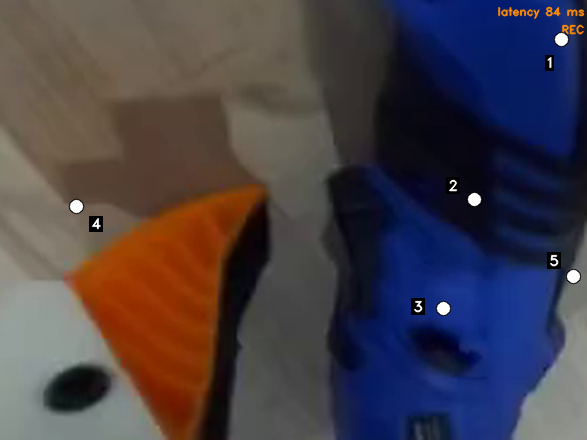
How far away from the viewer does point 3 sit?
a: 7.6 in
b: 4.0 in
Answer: a
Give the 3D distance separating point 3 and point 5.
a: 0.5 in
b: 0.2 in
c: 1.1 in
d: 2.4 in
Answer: d
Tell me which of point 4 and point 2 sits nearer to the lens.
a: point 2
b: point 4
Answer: a
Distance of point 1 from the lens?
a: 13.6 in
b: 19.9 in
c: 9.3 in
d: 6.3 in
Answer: d
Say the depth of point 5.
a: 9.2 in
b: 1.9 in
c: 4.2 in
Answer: a
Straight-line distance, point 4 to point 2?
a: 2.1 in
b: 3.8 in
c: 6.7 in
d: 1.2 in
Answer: b
